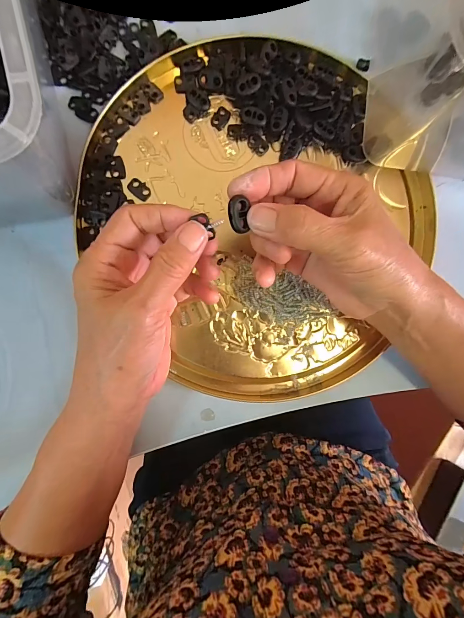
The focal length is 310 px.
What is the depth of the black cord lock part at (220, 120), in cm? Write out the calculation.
Opposite edges: (227, 109), (214, 127)
True size ≈ 1.9 cm
Size in pixels = √((227 − 214)² + (127 − 109)²) = 22 px
Depth = focal length × true size / size in pixels = 310 × 1.9 / 22 = 26.8 cm
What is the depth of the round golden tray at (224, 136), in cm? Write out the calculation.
Opposite edges: (256, 37), (256, 403)
True size ≈ 30.9 cm
Size in pixels = 403 − 37 = 366 px
Depth = focal length × true size / size in pixels = 310 × 30.9 / 366 = 26.2 cm
